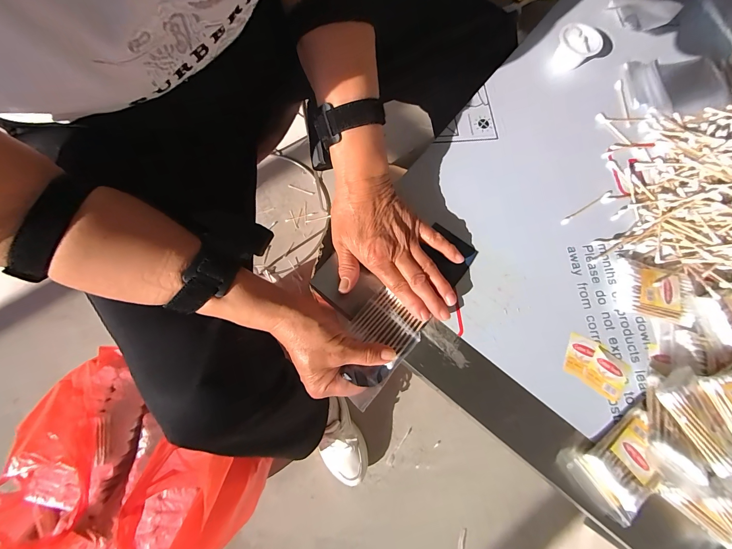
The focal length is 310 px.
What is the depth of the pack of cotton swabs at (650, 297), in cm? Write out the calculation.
Opposite edges: (616, 292), (694, 314)
Physical size ≈ 8.7 cm
Apparent size = √((694 - 616)² + (314 - 292)²) = 81 px
Distance = focal length · physical size / apparent size = 310 · 8.7 / 81 = 33.3 cm
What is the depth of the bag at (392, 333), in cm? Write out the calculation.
Opposite edges: (425, 321), (357, 408)
Physical size ≈ 11.2 cm
Apparent size = √((425 - 357)² + (408 - 321)²) = 110 px
Distance = focal length · physical size / apparent size = 310 · 11.2 / 110 = 31.6 cm
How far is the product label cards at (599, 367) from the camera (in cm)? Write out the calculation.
Opposite edges: (567, 346), (626, 386)
Physical size ≈ 7.5 cm
Apparent size = √((626 - 567)² + (386 - 346)²) = 71 px
Distance = focal length · physical size / apparent size = 310 · 7.5 / 71 = 32.7 cm
